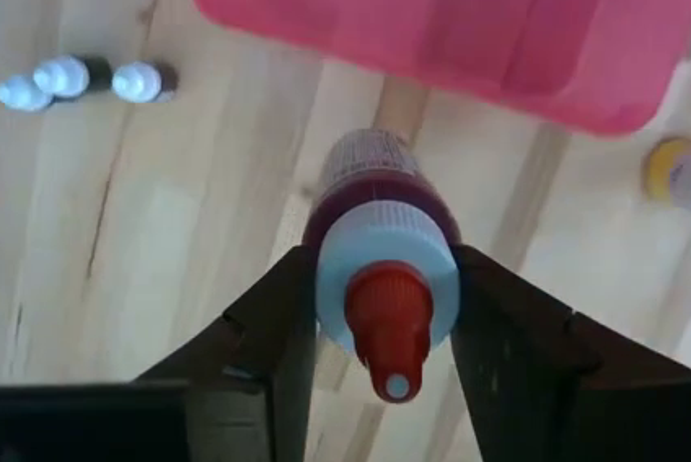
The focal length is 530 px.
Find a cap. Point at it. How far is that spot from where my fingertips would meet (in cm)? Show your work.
Where the fingertips would meet: at (392, 278), depth ≈ 10.9 cm
Cap: at (388, 304), depth ≈ 8.3 cm
Ahead = object depth - fingertip depth = 8.3 - 10.9 = -2.6 cm
Right of the fingertips ≈ -0.3 cm
Down from the fingertips ≈ 0.0 cm
Straight-line distance = √(ahead² + right² + down²) = √((-2.6)² + (-0.3)² + 0.0²) = 2.6 cm
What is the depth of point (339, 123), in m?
0.271
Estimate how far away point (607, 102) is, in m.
0.245
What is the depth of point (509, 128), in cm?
27.0
